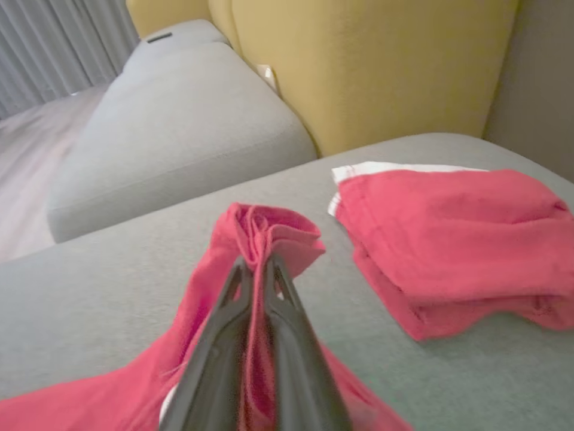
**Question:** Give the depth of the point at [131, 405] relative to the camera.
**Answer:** 0.160 m

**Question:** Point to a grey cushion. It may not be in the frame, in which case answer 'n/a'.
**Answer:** [22, 312]

